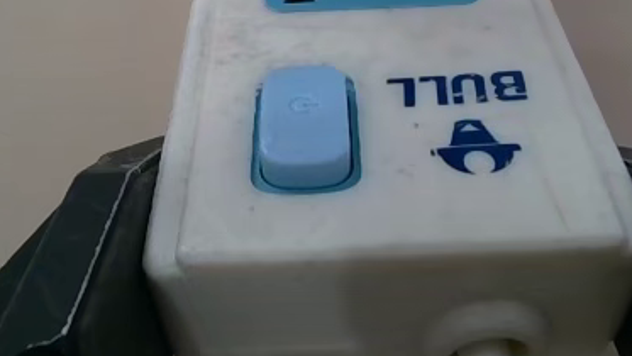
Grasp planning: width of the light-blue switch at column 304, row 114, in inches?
0.4 inches

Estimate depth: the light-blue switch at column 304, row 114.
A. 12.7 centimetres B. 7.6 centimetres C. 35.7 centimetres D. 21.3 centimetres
B

